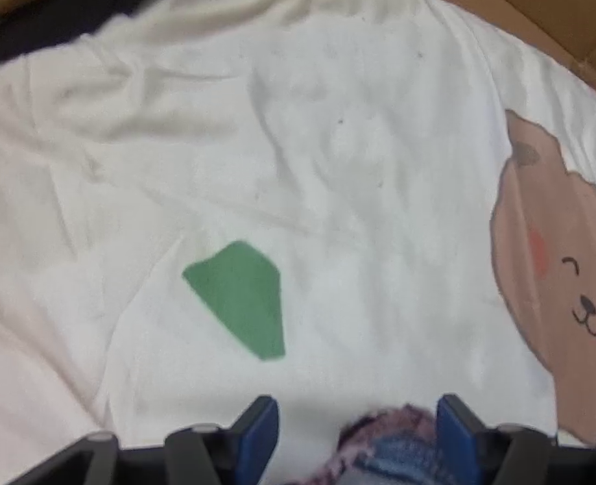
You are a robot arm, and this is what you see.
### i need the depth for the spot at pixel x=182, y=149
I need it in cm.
Somewhere near 22.5 centimetres.

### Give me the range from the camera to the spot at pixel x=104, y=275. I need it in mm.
About 195 millimetres.

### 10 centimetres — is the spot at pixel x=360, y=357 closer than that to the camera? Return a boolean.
false

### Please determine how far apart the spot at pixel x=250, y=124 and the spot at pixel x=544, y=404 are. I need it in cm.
I get 21.2 centimetres.

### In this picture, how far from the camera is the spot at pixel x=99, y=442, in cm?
8.9 centimetres or so.

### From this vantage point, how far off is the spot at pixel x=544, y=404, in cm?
Depth: 22.2 centimetres.

